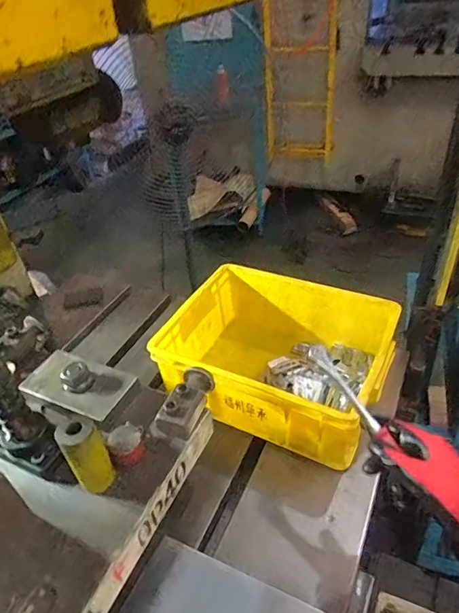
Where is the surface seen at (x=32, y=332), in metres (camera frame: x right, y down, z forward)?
(-0.318, 0.042, 0.714)

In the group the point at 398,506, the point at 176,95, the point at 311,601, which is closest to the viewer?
the point at 398,506

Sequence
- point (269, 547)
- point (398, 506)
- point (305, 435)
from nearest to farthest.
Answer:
point (398, 506), point (269, 547), point (305, 435)

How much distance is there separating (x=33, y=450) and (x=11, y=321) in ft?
1.394

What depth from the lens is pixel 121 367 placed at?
879 millimetres

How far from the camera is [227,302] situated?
91.2 centimetres

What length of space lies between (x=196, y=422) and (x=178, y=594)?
7.98 inches

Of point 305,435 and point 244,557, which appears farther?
point 305,435

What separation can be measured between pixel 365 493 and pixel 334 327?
0.312m

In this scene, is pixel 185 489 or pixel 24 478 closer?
pixel 24 478

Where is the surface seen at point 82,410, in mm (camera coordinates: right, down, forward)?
(-193, 136, 581)

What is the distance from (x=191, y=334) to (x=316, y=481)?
0.329 metres

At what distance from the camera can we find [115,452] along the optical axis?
521mm

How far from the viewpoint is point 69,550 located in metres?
0.457

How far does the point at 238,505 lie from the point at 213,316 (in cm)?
35.4

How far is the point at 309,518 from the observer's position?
0.593m

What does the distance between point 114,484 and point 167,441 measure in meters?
0.081

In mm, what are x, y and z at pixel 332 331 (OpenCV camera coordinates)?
(194, 47, 834)

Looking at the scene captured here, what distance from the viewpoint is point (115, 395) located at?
0.605 metres

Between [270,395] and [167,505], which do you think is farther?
[270,395]

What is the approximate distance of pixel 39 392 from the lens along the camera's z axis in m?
0.602

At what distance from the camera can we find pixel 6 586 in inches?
17.21

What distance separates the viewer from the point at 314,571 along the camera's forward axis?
54.0cm
